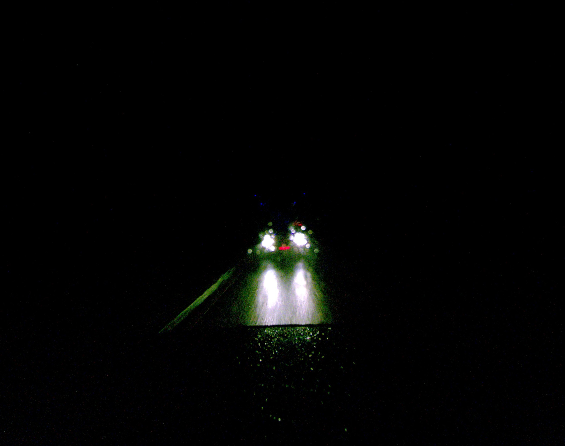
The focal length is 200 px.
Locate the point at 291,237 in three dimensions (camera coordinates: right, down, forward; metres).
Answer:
(0.44, 0.63, 10.54)

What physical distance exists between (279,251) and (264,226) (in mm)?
56873

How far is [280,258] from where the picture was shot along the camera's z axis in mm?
9843

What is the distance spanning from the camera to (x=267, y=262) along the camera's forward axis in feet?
29.3

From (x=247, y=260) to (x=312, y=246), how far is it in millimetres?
6024

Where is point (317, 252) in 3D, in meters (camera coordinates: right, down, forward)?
(1.90, 1.53, 11.25)

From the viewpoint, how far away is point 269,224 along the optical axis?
7898cm

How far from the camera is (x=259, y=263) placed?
28.4 ft

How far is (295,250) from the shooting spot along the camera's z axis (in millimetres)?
9914

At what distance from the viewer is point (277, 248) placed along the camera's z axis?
9303mm

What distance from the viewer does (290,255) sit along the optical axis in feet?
31.1

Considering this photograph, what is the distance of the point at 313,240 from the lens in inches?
764

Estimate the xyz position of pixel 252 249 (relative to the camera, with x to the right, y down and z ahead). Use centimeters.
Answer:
(-204, 159, 1308)

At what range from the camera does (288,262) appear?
8.72 meters
